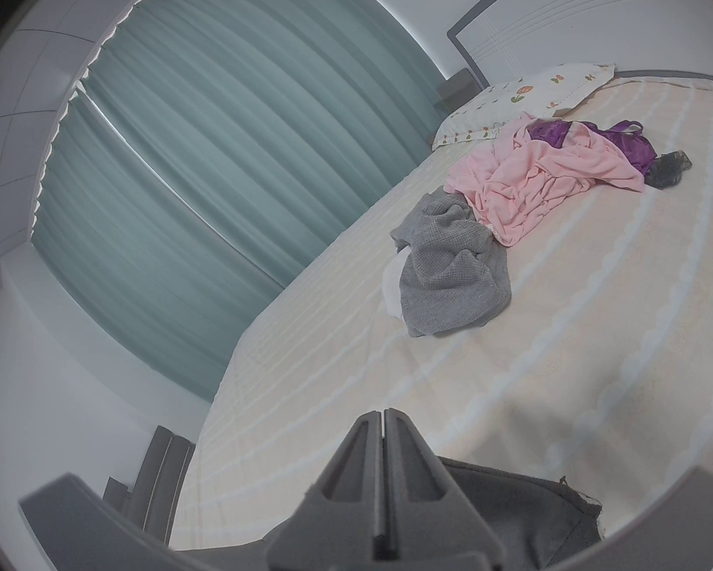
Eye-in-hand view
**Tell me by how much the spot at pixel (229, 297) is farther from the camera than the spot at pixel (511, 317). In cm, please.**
Depth-wise, the spot at pixel (229, 297) exceeds the spot at pixel (511, 317) by 140.1 centimetres.

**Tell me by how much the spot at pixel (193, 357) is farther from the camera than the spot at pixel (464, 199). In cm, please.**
Depth-wise, the spot at pixel (193, 357) exceeds the spot at pixel (464, 199) by 155.3 centimetres.

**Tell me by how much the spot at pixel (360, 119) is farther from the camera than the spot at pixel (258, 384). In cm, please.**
Depth-wise, the spot at pixel (360, 119) exceeds the spot at pixel (258, 384) by 61.8 centimetres.

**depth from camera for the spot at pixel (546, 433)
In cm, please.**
From the lens, the spot at pixel (546, 433) is about 11.3 centimetres away.

